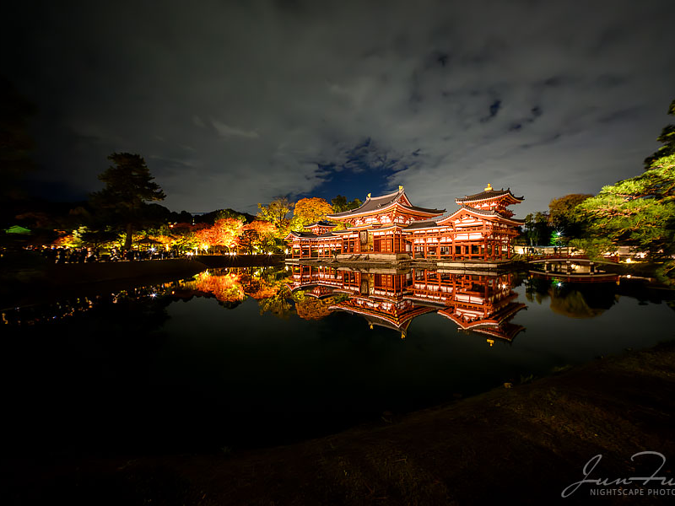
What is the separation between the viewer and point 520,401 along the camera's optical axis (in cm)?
286

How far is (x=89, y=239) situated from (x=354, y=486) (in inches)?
1039

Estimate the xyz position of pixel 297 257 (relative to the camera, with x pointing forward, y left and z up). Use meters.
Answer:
(35.77, 5.76, -0.68)

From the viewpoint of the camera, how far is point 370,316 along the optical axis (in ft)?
26.9

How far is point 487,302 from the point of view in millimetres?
9403

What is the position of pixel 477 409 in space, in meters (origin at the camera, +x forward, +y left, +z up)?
(2.88, -1.74, -1.95)

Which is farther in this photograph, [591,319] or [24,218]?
[24,218]

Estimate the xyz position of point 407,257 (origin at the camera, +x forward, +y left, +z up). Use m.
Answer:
(24.68, -7.32, -0.48)

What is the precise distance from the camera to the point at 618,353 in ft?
15.1

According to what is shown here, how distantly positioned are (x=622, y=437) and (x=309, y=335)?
19.3ft

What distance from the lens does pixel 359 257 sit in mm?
26403

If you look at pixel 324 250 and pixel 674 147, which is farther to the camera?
pixel 324 250

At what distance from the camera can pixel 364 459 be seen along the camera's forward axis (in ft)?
6.89

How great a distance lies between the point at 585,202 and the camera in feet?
18.2

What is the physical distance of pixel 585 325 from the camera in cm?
654

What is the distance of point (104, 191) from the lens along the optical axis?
71.2ft

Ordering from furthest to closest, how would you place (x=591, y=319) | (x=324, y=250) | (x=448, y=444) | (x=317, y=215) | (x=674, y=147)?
1. (x=317, y=215)
2. (x=324, y=250)
3. (x=591, y=319)
4. (x=674, y=147)
5. (x=448, y=444)

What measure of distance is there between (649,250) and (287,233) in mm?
33456

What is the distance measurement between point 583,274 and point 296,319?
19.0m

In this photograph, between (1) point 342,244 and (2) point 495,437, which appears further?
(1) point 342,244

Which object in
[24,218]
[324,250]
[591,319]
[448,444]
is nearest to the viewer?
[448,444]

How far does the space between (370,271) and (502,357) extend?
16.5m

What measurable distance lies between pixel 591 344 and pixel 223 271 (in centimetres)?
2628
